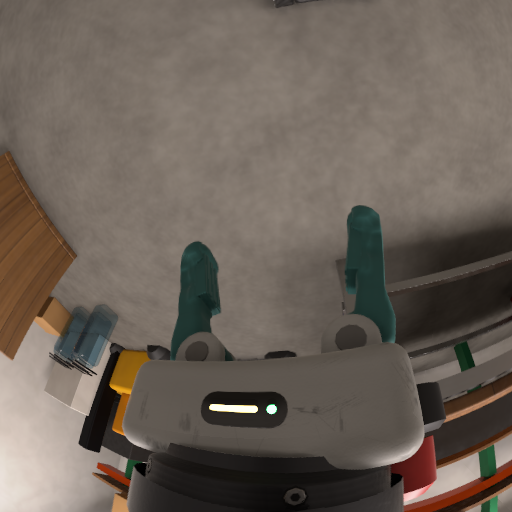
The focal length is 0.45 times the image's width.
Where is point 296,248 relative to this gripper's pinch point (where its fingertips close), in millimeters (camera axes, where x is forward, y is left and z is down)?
(1042, -194, -29)

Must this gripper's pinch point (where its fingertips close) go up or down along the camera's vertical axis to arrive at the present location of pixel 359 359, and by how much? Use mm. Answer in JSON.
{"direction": "down", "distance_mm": 30}

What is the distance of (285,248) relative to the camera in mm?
1170

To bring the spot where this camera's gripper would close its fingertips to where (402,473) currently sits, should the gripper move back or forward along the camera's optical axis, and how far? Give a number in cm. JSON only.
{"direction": "back", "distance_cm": 6.5}

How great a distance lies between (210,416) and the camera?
0.04 m

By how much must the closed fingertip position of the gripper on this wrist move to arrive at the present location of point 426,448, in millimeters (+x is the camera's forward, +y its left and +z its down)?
(-59, -72, 103)

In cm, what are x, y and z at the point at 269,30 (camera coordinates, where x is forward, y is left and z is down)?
(52.6, -4.6, -76.9)

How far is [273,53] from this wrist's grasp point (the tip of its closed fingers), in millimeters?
834

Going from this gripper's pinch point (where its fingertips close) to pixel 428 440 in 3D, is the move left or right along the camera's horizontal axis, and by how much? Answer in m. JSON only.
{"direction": "right", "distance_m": 0.075}

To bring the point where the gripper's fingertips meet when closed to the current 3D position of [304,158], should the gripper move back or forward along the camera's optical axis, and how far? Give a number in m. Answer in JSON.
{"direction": "forward", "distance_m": 0.731}

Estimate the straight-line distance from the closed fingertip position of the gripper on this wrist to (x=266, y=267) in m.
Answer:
1.15

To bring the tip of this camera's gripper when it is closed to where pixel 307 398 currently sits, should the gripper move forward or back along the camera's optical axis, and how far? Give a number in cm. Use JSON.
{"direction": "back", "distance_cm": 8.3}

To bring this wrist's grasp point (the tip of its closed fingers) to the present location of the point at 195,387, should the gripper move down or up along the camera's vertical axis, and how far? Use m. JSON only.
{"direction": "down", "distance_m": 0.040}

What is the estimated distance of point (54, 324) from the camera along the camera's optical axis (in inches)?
70.41

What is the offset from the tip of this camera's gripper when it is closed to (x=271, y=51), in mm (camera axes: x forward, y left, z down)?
(460, -42, -696)

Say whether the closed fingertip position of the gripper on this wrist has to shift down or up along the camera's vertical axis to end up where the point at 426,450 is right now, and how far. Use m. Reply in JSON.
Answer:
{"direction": "down", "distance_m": 0.104}

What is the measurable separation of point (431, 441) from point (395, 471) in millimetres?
26

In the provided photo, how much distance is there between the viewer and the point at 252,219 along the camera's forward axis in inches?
42.13
